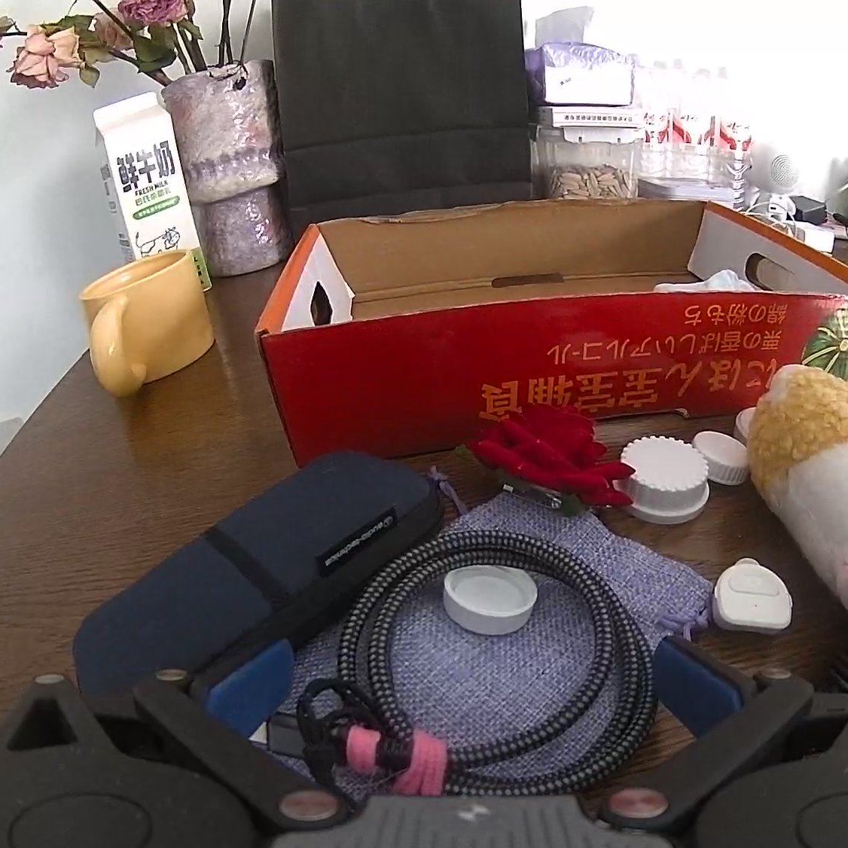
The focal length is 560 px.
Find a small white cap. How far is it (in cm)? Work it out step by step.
Pixel: (491, 599)
Edge pixels: (443, 600), (536, 600)
Size in the image = 536 − 443 = 93 px
True size ≈ 2.9 cm
Distance from the camera = focal length × true size / size in the image = 560 × 2.9 / 93 = 17.5 cm
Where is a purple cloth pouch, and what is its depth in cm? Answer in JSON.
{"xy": [625, 568], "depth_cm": 18.8}
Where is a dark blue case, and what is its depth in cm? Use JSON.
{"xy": [239, 573], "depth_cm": 16.2}
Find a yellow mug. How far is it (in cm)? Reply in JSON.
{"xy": [148, 323], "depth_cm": 32.7}
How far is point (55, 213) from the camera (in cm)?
51.9
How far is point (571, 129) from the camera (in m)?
0.47
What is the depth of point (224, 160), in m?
0.45
